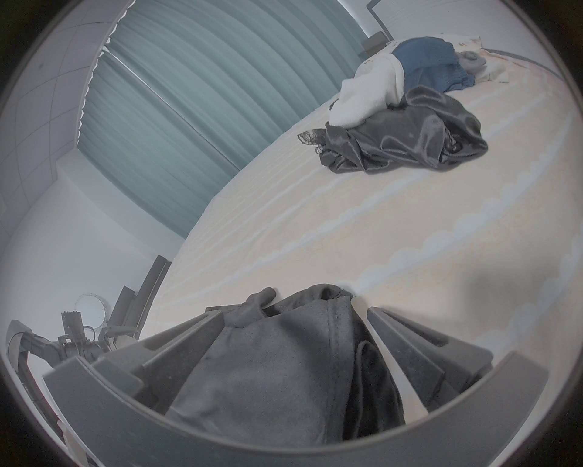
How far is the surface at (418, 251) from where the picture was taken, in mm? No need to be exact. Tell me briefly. The depth is 97 millimetres.
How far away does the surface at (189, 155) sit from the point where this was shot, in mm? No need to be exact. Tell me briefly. Its depth is about 1394 millimetres.
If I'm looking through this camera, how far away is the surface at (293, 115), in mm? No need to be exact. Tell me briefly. It's 1168 millimetres away.
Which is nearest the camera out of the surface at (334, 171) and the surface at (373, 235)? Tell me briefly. The surface at (373, 235) is nearer.
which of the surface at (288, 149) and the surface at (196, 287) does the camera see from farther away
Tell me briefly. The surface at (288, 149) sits farther back.
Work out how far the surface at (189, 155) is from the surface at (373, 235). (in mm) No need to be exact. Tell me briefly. It comes to 1913 millimetres.
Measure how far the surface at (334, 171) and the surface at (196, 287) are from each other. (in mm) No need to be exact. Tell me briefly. Around 407 millimetres.
